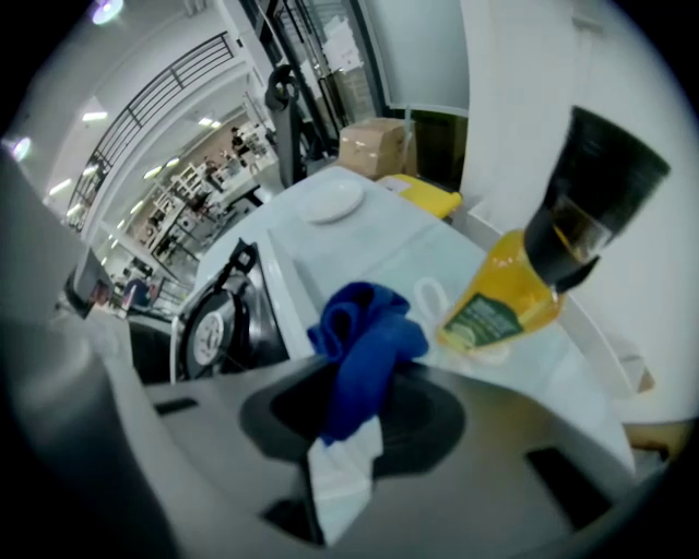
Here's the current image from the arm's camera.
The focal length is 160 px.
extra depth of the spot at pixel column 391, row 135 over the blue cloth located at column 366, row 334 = 67.9cm.
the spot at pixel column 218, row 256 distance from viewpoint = 42.3cm.
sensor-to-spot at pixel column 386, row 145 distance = 79.9cm.
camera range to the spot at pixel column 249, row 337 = 13.8cm.
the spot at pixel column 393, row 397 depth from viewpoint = 7.4cm.
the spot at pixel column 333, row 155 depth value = 245.2cm.
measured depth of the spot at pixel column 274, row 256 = 19.7cm.
